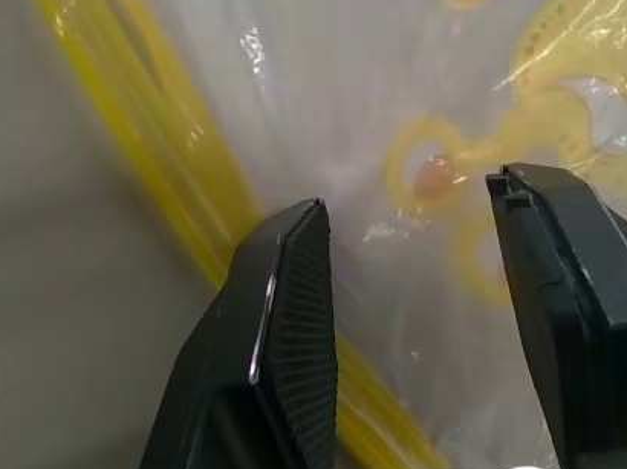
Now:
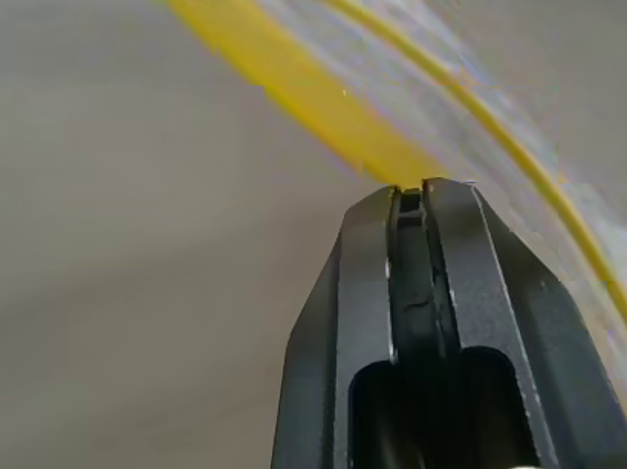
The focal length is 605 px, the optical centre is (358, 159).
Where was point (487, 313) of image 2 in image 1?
on the gripper
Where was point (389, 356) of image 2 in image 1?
on the gripper
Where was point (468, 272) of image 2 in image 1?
on the gripper
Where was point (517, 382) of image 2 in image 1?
on the gripper
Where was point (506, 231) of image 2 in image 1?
on the gripper
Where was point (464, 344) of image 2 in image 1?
on the gripper
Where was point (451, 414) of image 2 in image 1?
on the gripper
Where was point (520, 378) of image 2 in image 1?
on the gripper
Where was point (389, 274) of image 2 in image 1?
on the gripper
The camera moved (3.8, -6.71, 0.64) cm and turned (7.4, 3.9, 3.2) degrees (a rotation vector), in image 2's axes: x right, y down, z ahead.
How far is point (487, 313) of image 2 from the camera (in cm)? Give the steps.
In image 1: it moves with the camera, so can't triangulate
Depth ≈ 6.3 cm
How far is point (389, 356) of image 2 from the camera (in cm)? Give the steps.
In image 1: it moves with the camera, so can't triangulate
Depth ≈ 6.0 cm
